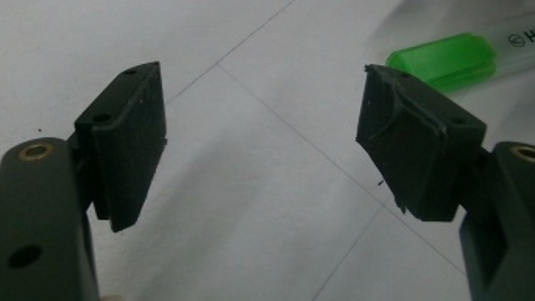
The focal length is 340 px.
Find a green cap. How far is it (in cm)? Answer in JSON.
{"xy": [449, 61], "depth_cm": 14.5}
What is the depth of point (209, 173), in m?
0.134
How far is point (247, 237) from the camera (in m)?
0.124
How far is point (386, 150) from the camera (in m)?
0.098
